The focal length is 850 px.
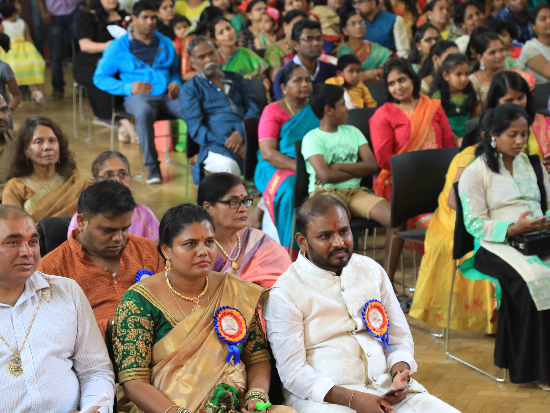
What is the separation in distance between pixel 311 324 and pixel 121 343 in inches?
21.5

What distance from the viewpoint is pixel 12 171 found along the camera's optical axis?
152 inches

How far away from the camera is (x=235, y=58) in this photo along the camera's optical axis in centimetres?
682

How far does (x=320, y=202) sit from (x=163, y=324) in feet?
1.86

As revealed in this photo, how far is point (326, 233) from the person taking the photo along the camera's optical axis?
8.17 feet

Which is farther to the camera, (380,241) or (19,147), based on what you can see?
(380,241)

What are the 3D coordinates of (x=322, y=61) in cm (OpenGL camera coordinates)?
(34, 104, -608)

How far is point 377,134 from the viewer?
15.9ft

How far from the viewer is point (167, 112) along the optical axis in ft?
21.9

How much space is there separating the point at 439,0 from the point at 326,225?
5.46m

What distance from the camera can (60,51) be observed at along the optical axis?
29.9 feet

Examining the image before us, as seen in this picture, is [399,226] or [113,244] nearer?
[113,244]

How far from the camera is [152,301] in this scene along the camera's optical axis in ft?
7.95

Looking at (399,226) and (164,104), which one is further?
(164,104)

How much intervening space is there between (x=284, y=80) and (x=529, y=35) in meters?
3.59

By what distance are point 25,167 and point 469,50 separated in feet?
11.9

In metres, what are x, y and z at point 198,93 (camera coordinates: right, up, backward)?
(-0.52, 0.78, -5.90)

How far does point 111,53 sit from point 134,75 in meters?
0.26

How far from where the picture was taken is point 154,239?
346 centimetres

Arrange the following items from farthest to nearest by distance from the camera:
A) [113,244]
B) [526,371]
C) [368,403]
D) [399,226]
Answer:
[399,226]
[526,371]
[113,244]
[368,403]

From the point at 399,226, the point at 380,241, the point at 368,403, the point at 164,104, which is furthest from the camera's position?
the point at 164,104

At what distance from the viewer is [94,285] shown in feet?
9.41

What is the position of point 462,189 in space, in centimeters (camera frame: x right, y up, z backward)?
(81, 7, -363)
